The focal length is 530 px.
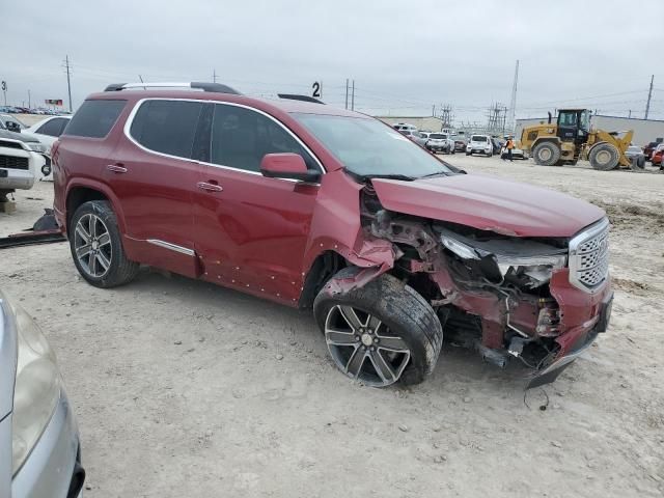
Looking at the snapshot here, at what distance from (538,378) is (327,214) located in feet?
5.30

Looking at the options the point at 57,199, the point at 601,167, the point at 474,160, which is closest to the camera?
the point at 57,199

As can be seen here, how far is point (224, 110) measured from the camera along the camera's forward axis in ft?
13.5

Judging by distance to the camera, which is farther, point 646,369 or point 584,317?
point 646,369

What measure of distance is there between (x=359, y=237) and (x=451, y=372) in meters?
1.19

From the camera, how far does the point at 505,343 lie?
3195mm

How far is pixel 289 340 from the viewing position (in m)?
4.03

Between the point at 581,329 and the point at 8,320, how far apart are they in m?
2.84

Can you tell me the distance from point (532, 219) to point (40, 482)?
2591 mm

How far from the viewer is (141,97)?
4.74 meters

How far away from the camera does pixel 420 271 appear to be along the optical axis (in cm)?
324

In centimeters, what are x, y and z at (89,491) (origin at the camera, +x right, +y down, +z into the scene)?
(-111, 111, 242)

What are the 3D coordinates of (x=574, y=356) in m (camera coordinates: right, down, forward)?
(1.41, 0.63, 3.07)

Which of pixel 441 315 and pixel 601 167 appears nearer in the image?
pixel 441 315

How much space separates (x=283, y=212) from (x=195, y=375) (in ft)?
4.04

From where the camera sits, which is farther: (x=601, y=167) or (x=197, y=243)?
(x=601, y=167)

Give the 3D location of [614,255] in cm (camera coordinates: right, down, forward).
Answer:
(382, 9, 712)

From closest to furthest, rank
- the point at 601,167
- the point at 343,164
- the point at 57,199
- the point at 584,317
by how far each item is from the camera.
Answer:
the point at 584,317 → the point at 343,164 → the point at 57,199 → the point at 601,167

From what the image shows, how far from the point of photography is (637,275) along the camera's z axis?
243 inches

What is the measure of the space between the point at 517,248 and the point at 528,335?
52 centimetres

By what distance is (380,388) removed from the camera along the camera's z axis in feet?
11.1

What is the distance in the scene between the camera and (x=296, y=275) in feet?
11.9

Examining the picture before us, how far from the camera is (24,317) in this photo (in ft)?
7.14
